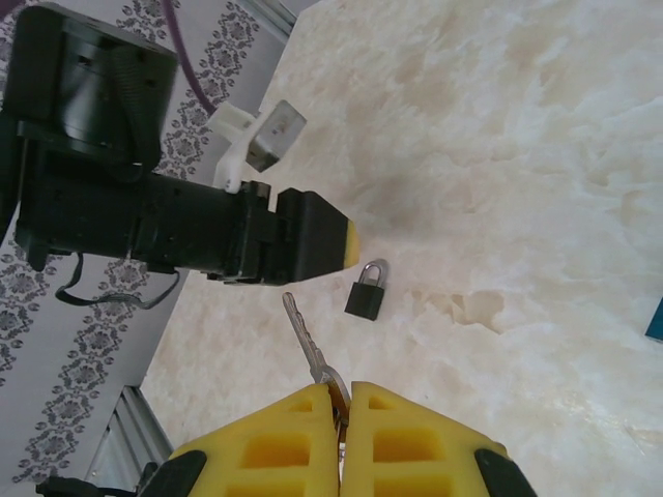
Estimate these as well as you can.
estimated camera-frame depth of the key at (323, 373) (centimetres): 9.0
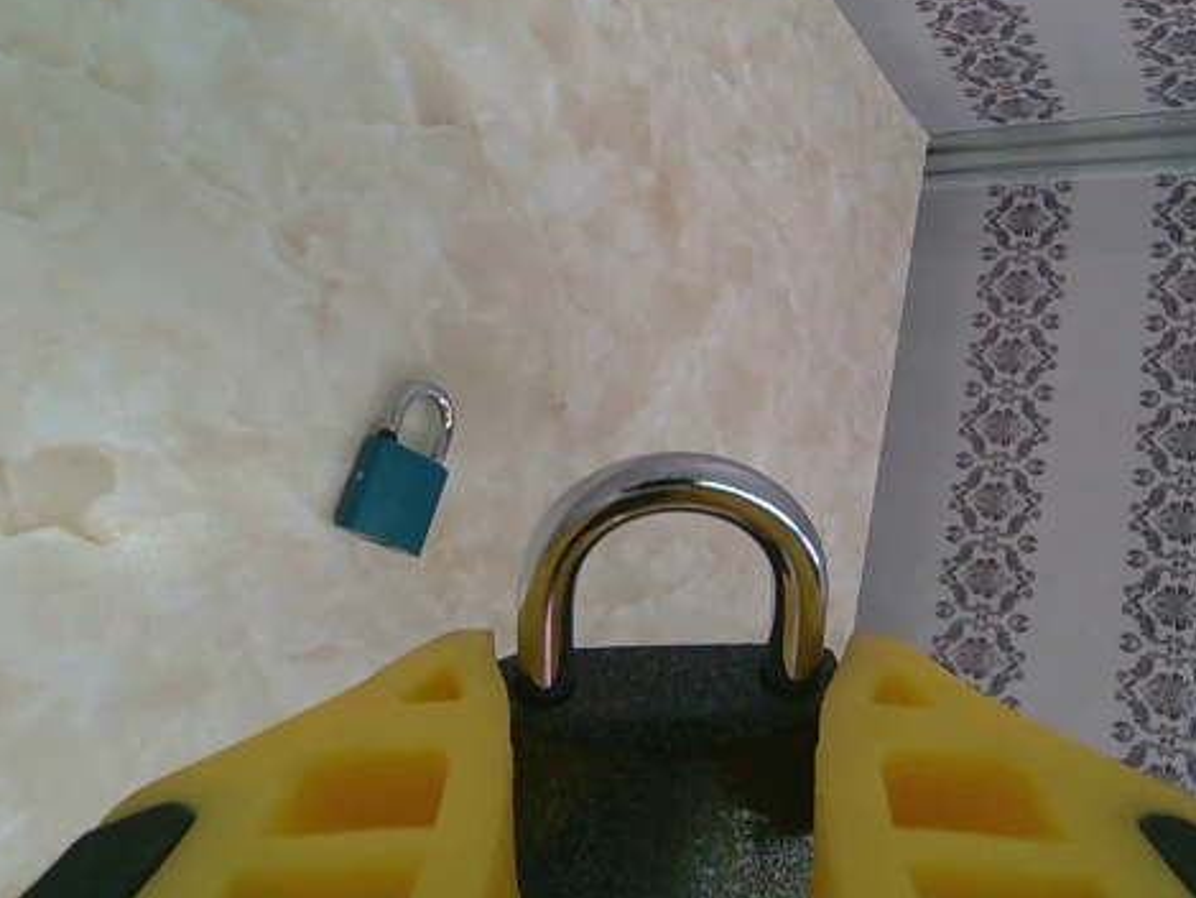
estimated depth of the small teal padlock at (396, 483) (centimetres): 36.3
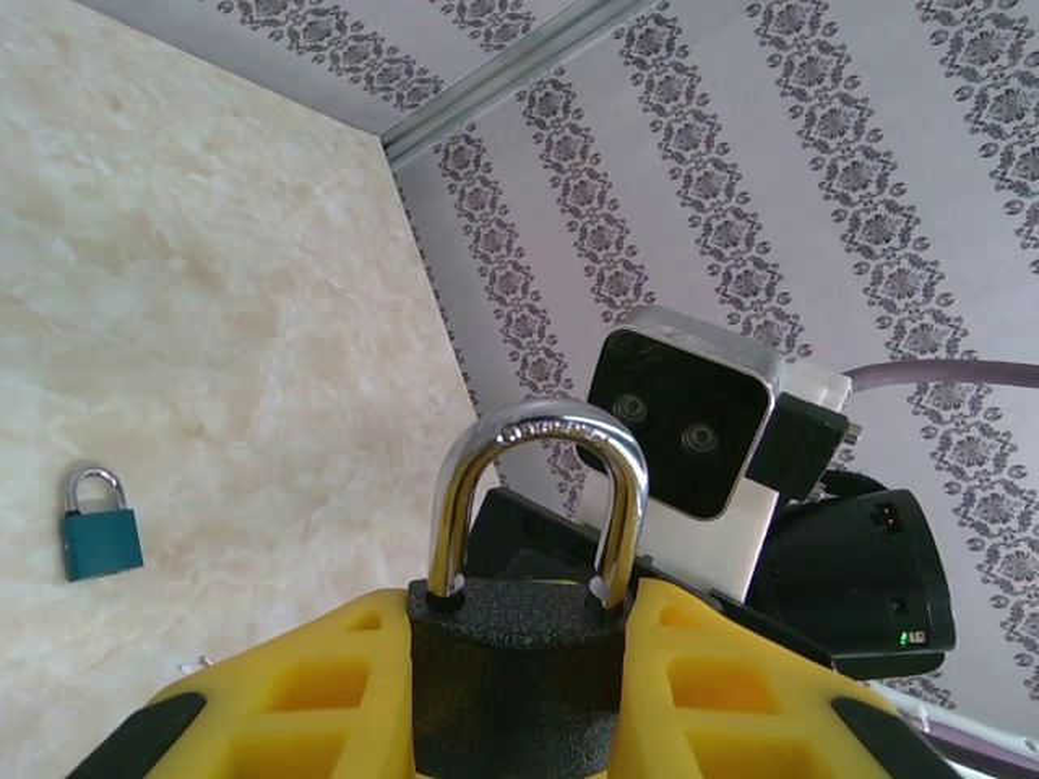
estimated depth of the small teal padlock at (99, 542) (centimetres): 34.8
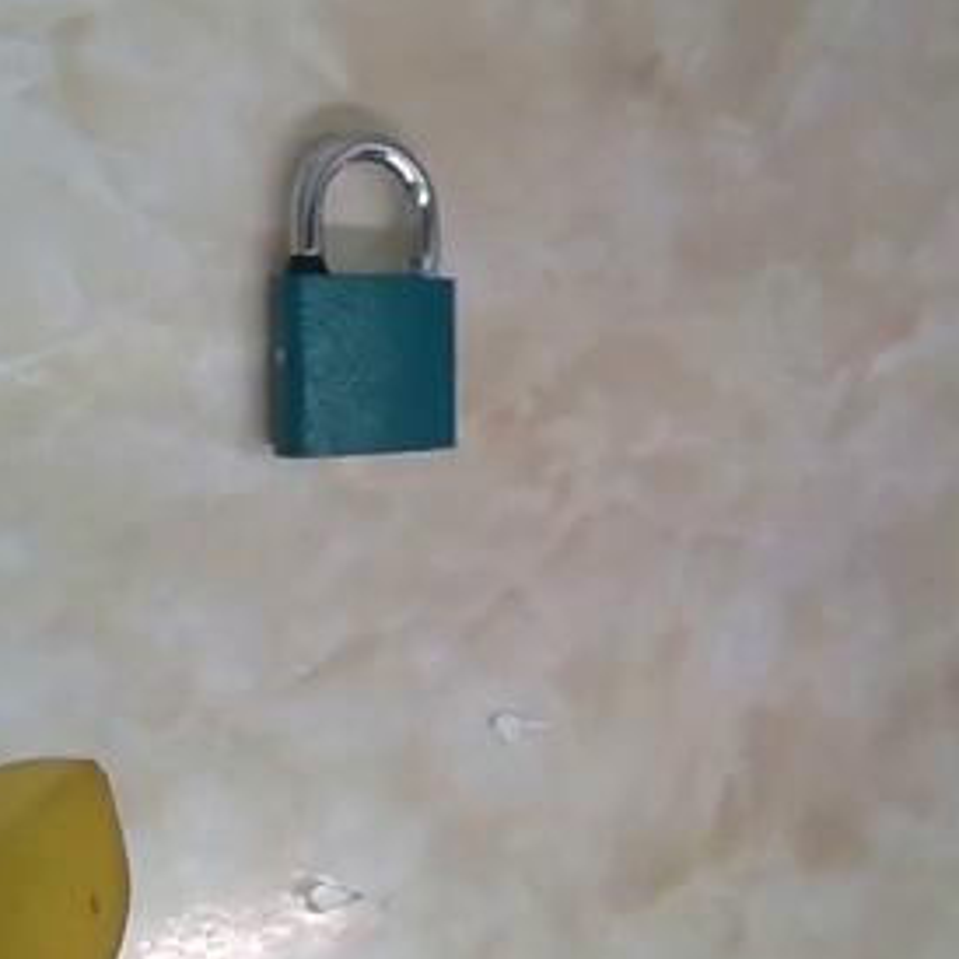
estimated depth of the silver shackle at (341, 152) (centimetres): 26.8
